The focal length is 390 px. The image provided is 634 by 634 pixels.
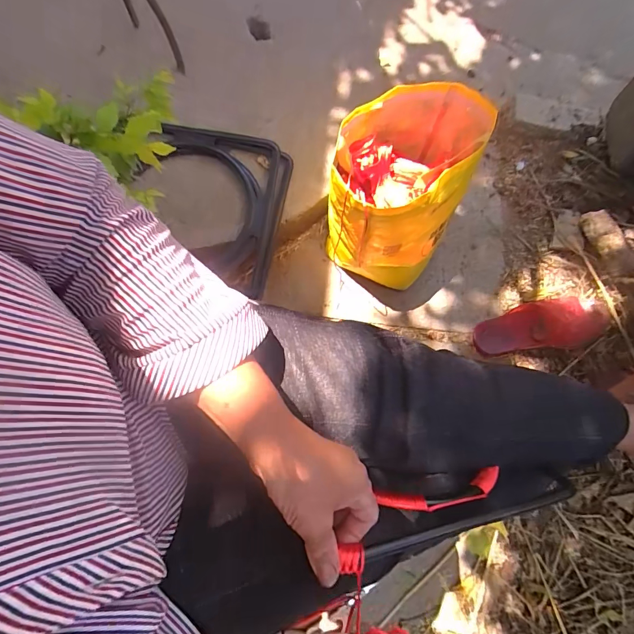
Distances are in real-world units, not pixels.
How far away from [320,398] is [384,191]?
0.436m

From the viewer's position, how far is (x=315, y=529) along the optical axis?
0.906 ft

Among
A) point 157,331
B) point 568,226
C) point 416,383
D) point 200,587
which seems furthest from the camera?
point 568,226

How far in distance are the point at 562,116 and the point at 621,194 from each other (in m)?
0.210

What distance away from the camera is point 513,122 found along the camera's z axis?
2.803 ft

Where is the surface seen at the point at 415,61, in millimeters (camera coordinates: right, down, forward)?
(250, -650, 981)

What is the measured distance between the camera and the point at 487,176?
0.870 metres

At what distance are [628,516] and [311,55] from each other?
1.052 m

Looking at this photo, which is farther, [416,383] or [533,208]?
[533,208]

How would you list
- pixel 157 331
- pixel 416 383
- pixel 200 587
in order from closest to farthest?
pixel 157 331 < pixel 200 587 < pixel 416 383

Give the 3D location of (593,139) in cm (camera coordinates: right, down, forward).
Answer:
(59.9, -38.4, 83.5)

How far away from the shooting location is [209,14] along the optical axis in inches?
32.46

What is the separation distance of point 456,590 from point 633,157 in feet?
2.911

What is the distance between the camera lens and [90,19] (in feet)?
2.783

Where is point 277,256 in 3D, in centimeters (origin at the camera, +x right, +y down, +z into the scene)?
(-8.1, -12.3, 78.5)

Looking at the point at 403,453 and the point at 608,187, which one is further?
the point at 608,187

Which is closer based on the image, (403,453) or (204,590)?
(204,590)

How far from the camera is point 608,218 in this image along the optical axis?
73.9cm

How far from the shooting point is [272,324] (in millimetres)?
364

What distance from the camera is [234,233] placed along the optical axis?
2.325 ft

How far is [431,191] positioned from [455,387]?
28.8 centimetres

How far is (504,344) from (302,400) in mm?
524

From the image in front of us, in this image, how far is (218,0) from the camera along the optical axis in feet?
2.743
